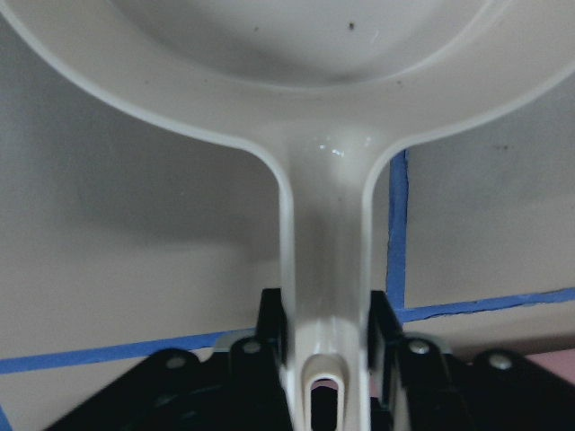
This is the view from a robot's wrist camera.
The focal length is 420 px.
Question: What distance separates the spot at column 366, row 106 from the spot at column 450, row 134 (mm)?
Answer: 37 millimetres

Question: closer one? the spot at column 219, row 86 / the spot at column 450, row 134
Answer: the spot at column 450, row 134

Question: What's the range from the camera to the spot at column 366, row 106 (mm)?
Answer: 163 millimetres

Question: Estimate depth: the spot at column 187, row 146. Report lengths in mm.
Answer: 194 millimetres

